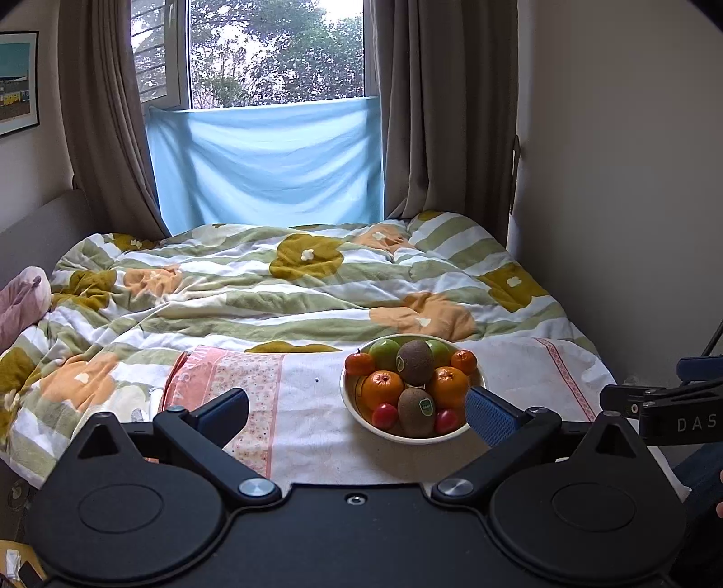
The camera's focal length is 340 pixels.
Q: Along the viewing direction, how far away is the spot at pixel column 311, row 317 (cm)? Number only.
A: 90.4
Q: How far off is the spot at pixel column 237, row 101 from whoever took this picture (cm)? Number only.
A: 131.3
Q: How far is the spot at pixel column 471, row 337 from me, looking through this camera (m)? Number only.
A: 0.846
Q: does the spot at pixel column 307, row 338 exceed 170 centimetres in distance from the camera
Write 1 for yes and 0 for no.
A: 0
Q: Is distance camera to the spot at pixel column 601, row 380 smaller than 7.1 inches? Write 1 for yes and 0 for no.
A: 0
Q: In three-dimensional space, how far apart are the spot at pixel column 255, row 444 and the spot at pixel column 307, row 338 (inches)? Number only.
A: 18.4
